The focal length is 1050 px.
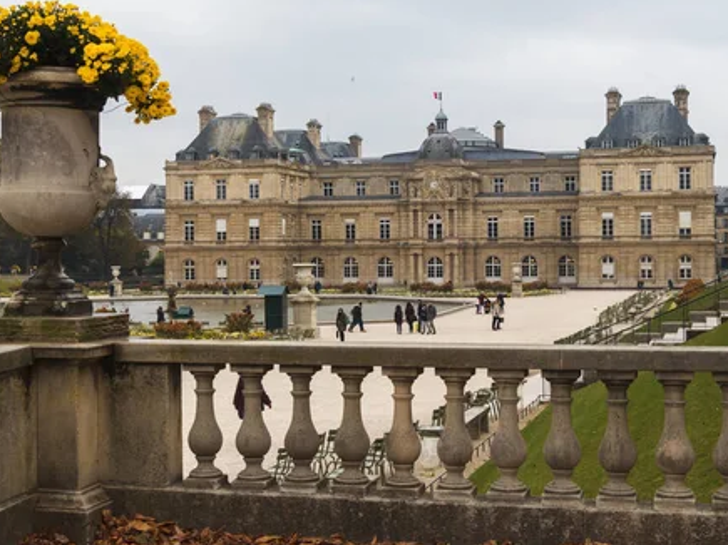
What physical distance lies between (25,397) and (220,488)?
43.8 inches

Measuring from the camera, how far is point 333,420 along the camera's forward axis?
17465 millimetres

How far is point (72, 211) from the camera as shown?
558 cm

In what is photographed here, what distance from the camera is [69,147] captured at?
5.57 metres

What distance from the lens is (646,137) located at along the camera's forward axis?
259 ft

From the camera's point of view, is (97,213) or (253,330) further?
(253,330)

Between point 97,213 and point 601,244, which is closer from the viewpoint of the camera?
point 97,213

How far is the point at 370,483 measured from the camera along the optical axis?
5410 mm

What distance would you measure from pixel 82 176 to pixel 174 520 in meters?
1.90

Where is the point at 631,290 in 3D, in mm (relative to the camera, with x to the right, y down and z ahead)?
(18507, 1208, 73813)

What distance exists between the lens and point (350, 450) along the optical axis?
17.4ft

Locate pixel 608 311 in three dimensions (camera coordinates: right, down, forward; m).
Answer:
(8.91, 1.43, 38.94)

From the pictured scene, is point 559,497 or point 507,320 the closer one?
point 559,497

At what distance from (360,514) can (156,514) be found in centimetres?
111

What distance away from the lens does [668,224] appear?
7762 centimetres

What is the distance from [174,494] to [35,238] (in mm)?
1601

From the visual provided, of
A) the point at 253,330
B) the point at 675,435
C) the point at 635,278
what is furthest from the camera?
the point at 635,278

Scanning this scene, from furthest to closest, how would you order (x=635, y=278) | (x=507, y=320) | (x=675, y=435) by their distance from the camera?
(x=635, y=278) > (x=507, y=320) > (x=675, y=435)

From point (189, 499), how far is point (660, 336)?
20741mm

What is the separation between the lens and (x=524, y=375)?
17.1 feet

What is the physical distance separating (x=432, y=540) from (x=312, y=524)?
2.02 ft

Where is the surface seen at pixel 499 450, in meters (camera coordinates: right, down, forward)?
(0.66, 0.87, 5.20)

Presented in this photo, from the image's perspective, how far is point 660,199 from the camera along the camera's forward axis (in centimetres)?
7788
